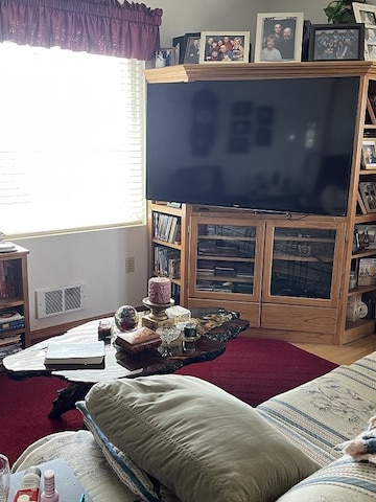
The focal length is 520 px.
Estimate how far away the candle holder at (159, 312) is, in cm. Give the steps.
Edges: (147, 297), (147, 327)
Actual size ≈ 14.1 cm
Apparent size = 327 - 297 = 30 px
Depth = focal length · actual size / apparent size = 520 · 14.1 / 30 = 244.4 cm
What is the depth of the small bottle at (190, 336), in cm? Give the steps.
Edges: (190, 322), (189, 353)
Actual size ≈ 13.6 cm
Apparent size = √((190 - 189)² + (353 - 322)²) = 31 px
Depth = focal length · actual size / apparent size = 520 · 13.6 / 31 = 228.1 cm
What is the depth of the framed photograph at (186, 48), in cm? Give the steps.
Edges: (186, 33), (186, 64)
Actual size ≈ 21.3 cm
Apparent size = 64 - 33 = 31 px
Depth = focal length · actual size / apparent size = 520 · 21.3 / 31 = 357.3 cm
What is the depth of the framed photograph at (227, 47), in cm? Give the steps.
Edges: (199, 47), (249, 47)
Actual size ≈ 33.0 cm
Apparent size = 249 - 199 = 50 px
Depth = focal length · actual size / apparent size = 520 · 33.0 / 50 = 343.2 cm
